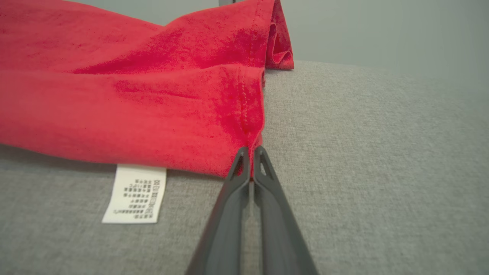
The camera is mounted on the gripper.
From the image, the width of the white printed label is estimated at 0.03m.
For the garment versus the white printed label, closer to the camera is the white printed label.
